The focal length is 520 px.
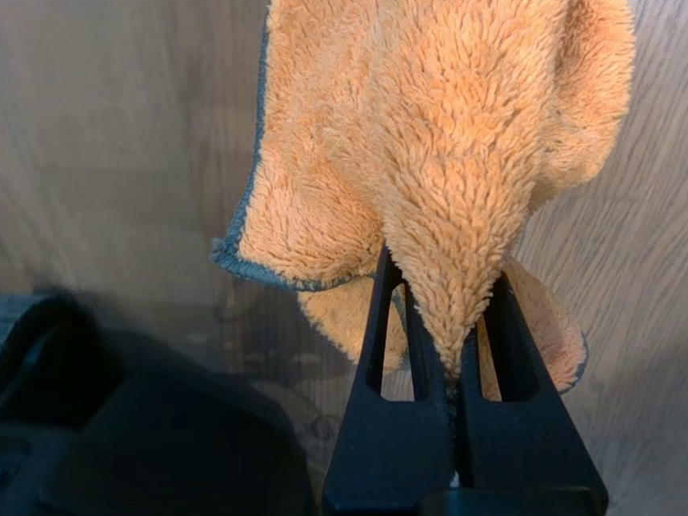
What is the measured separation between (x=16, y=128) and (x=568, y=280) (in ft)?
1.598

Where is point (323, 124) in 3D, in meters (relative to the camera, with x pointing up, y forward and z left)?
(0.032, 0.122, 0.005)

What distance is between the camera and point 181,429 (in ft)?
1.550

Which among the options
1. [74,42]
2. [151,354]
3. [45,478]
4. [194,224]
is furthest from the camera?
[151,354]

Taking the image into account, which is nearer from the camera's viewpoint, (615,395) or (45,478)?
(45,478)

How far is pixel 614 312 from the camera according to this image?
469 mm

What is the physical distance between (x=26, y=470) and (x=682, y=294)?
53.4 cm

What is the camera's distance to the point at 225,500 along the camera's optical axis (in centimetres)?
45.1

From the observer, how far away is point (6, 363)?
1.417ft

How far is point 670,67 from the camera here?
34.6cm

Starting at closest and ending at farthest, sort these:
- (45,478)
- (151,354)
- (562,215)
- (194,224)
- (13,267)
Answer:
(45,478) → (562,215) → (194,224) → (13,267) → (151,354)

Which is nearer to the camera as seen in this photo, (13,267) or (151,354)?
(13,267)

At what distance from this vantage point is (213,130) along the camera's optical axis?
0.417 metres

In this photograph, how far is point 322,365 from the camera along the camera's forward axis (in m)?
0.548

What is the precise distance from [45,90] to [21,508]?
0.965 ft

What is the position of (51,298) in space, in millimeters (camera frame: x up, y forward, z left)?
(-37, 489, 263)

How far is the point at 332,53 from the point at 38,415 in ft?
1.463

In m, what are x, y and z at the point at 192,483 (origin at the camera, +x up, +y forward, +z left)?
(-0.184, 0.431, 0.123)

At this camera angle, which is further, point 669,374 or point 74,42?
point 669,374

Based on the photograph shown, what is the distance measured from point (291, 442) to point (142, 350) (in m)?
0.202

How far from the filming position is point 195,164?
1.426 feet

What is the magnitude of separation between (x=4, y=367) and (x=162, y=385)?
13.1cm

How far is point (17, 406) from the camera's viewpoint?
1.396 feet
